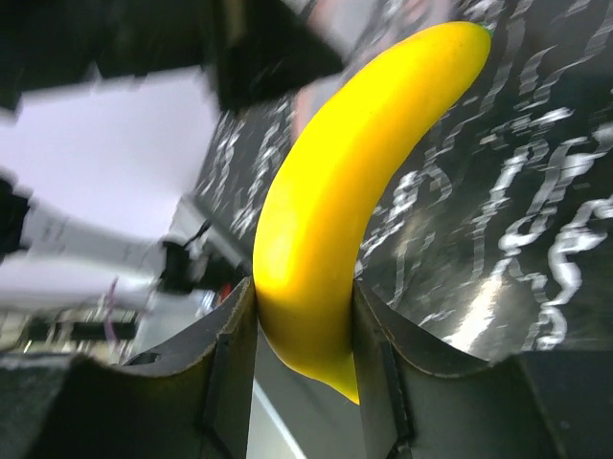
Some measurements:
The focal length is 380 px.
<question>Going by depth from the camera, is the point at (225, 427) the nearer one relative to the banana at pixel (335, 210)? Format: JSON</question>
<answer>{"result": true}</answer>
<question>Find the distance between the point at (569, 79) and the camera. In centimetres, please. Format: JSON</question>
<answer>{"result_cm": 31.0}</answer>
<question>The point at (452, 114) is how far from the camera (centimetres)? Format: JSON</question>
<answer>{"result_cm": 38.8}</answer>
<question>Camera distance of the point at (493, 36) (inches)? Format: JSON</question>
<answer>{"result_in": 14.4}</answer>
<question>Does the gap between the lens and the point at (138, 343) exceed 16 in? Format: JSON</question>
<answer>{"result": true}</answer>
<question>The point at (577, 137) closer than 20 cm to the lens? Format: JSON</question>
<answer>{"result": false}</answer>
